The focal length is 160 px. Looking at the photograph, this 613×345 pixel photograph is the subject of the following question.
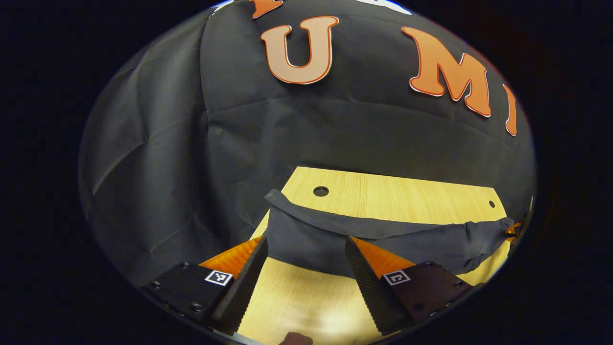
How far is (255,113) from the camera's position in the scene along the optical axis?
0.523 meters

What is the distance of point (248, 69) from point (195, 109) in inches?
10.89

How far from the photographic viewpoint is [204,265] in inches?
2.80

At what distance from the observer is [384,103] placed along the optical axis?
13.97 inches

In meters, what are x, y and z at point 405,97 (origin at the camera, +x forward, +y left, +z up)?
(0.317, -0.288, 0.254)

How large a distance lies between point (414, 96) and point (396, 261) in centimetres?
46.8

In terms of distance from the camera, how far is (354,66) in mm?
305

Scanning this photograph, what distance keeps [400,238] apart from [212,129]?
79.2 cm

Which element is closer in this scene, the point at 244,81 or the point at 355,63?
the point at 355,63

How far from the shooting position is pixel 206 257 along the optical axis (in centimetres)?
47.9

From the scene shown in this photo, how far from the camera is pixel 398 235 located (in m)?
0.290

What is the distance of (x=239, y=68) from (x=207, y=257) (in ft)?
2.927

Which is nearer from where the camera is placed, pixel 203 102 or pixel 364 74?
pixel 364 74

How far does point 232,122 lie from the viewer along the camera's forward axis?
0.544 m

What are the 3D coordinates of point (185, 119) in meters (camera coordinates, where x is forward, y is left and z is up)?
(0.411, 0.462, 0.243)

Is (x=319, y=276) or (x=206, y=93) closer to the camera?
(x=319, y=276)

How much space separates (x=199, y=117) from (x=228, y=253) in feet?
2.098

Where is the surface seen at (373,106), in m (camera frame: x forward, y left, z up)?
(0.370, -0.196, 0.226)

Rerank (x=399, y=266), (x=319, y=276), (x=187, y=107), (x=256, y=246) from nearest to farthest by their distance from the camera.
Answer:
(x=399, y=266) < (x=256, y=246) < (x=319, y=276) < (x=187, y=107)

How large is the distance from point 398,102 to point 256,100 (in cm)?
48.0

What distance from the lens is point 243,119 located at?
0.536m

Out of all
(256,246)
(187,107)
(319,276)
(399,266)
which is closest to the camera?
(399,266)

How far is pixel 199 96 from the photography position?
442mm
